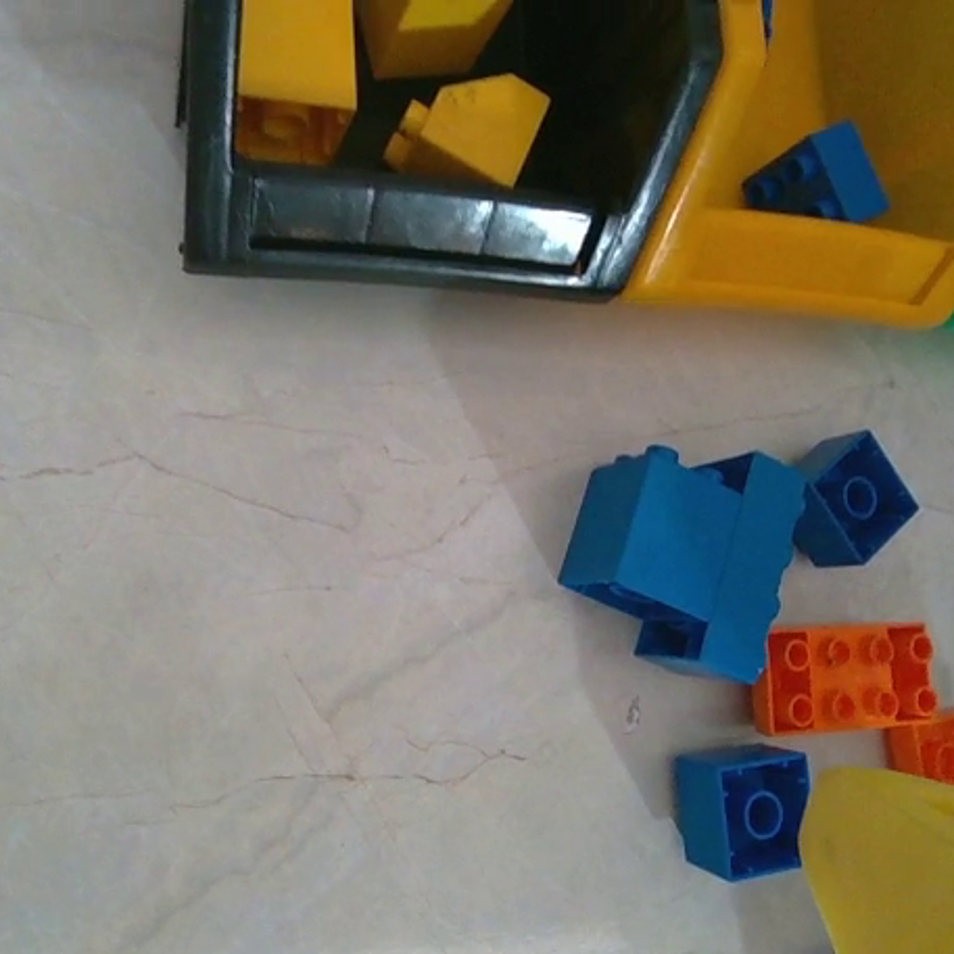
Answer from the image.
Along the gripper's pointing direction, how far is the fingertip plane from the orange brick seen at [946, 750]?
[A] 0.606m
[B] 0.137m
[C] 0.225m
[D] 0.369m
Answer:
B
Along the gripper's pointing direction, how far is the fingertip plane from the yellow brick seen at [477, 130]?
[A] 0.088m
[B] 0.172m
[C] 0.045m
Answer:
B
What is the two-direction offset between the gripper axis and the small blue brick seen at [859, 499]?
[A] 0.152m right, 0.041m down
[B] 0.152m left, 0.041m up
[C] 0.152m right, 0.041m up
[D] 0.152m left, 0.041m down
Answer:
A
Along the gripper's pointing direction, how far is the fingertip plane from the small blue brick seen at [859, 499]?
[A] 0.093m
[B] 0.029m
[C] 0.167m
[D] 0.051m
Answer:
C
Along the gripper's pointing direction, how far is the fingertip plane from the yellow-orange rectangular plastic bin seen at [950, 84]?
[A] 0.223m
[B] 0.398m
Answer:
A
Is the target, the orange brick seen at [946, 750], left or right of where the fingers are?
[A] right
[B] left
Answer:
A
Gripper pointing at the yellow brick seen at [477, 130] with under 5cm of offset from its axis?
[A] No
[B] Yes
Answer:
A
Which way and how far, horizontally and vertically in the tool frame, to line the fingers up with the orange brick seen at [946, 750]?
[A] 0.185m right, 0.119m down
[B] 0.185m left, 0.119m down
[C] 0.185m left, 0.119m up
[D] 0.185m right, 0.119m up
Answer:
A
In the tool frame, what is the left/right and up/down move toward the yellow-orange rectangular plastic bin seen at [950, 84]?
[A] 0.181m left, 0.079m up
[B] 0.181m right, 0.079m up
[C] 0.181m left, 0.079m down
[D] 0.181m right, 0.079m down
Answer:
B
